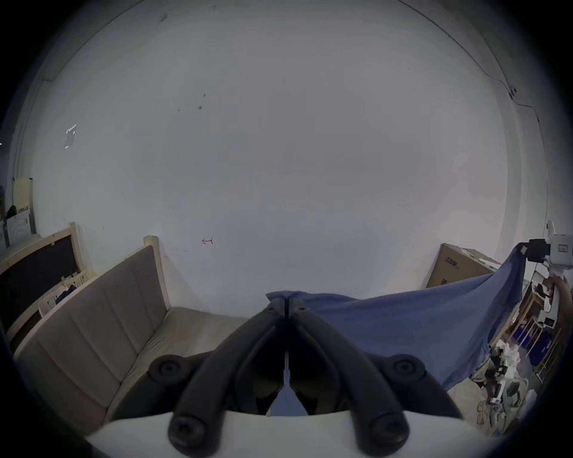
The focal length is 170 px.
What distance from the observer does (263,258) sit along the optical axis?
67.8cm

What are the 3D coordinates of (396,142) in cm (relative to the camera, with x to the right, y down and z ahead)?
(47.3, -37.6, 57.1)

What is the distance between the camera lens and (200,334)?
0.591m

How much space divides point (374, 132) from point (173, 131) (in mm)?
818

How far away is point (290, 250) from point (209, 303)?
482mm

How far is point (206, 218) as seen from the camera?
62.1cm

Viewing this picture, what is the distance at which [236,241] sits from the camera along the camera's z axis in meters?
0.652

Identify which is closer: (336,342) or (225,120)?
(336,342)

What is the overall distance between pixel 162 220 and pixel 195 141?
362 millimetres

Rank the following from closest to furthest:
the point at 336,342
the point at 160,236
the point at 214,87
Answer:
1. the point at 336,342
2. the point at 214,87
3. the point at 160,236

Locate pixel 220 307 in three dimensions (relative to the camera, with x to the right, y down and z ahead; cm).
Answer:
(-32.4, 37.9, 73.6)

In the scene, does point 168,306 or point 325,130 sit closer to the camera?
point 325,130

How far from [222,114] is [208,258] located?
23.08 inches

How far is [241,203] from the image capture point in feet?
2.017

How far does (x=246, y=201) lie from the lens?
2.013ft

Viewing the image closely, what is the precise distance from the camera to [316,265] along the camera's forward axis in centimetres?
70.0

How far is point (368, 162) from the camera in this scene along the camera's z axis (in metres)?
0.594

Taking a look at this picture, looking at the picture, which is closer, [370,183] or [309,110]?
[309,110]

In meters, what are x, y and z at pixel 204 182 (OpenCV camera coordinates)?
(-0.313, -0.183, 0.584)

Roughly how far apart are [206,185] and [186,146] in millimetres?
189

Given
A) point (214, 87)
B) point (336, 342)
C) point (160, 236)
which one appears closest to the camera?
point (336, 342)

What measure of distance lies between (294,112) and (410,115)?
560 mm

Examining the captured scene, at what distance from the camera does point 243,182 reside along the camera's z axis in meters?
0.594
